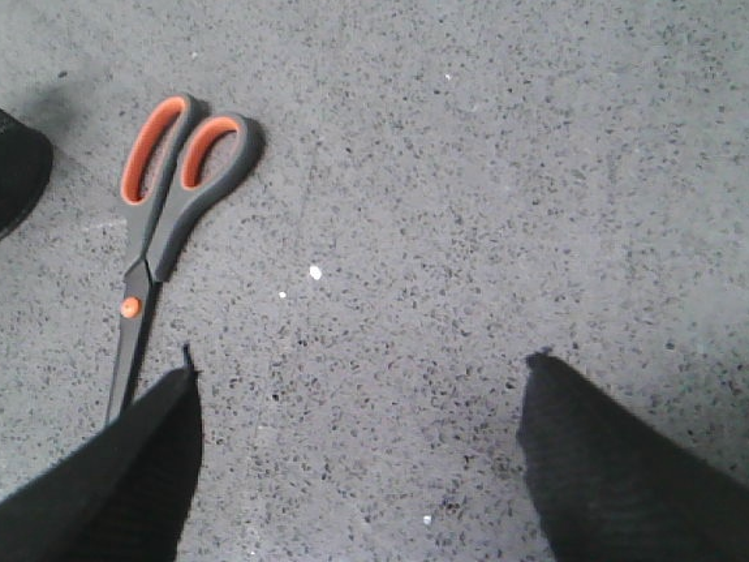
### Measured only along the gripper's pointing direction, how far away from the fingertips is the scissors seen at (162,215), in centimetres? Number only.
20.6

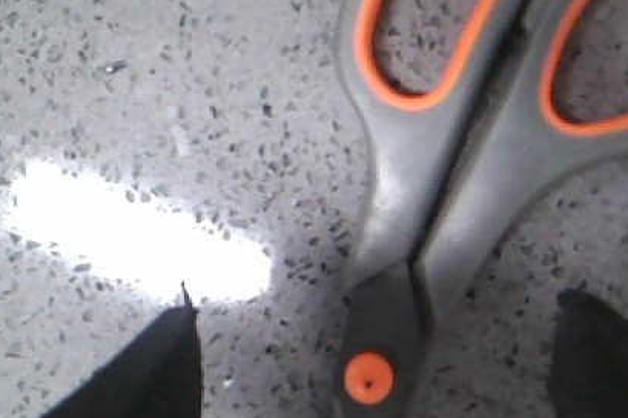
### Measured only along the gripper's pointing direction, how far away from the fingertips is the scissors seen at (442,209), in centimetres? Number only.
3.9

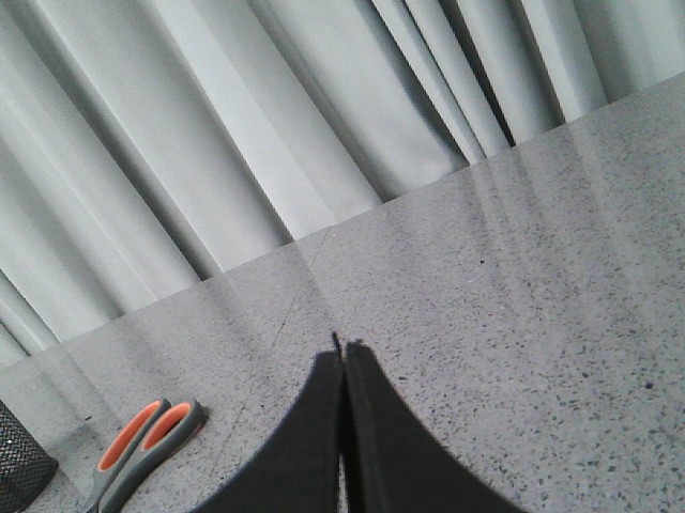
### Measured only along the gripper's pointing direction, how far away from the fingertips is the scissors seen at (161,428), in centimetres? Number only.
21.1

